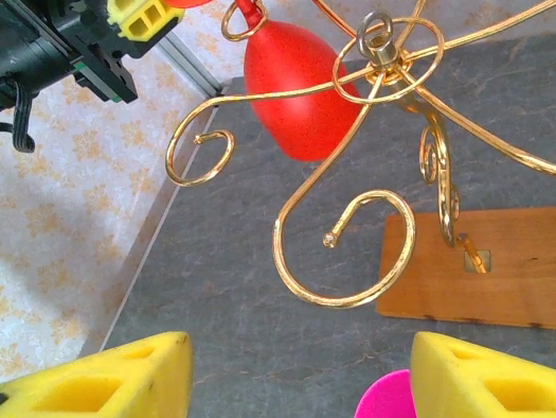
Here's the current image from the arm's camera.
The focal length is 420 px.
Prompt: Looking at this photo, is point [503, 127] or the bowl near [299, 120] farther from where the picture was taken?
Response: point [503, 127]

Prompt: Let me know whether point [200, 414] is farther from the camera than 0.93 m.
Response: No.

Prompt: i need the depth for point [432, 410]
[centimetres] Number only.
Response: 7.9

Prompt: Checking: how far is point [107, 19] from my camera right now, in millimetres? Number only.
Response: 229

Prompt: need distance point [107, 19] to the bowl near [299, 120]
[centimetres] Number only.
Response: 13.5

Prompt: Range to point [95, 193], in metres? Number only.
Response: 0.751

